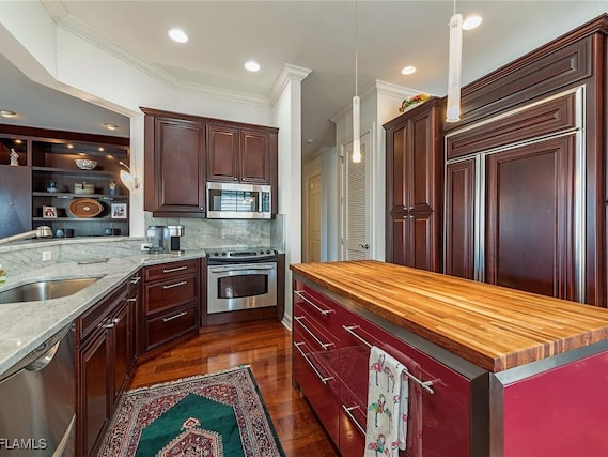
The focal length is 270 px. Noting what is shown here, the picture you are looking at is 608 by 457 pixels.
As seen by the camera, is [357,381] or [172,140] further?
[172,140]

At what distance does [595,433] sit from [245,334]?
108 inches

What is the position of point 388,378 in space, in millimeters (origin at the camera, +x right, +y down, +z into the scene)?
(291, 513, 921)

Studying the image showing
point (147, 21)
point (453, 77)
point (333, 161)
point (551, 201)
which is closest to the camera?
point (453, 77)

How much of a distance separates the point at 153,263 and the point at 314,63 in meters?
2.67

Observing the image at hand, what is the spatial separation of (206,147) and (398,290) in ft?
9.46

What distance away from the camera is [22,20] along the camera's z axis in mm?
2031

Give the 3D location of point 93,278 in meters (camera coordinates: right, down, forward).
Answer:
(-1.43, 0.34, 1.92)

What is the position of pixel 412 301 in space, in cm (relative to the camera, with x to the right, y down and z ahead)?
(43, 29, 106)

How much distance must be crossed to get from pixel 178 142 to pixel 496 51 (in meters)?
3.54

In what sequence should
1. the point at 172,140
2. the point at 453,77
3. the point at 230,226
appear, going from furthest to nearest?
the point at 230,226
the point at 172,140
the point at 453,77

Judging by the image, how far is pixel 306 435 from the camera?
62.4 inches

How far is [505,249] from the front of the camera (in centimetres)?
206

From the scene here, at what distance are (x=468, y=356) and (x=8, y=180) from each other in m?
6.26

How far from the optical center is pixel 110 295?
5.46ft

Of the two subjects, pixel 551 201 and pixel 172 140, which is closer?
pixel 551 201

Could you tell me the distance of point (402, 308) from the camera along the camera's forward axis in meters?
0.97

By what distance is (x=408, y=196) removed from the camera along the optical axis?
2.97m

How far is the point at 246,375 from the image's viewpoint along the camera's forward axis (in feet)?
7.23

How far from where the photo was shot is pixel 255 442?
1.53 metres

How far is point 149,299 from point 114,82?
2.26 m

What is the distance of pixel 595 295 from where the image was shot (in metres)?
1.60

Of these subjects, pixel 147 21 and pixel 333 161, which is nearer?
pixel 147 21
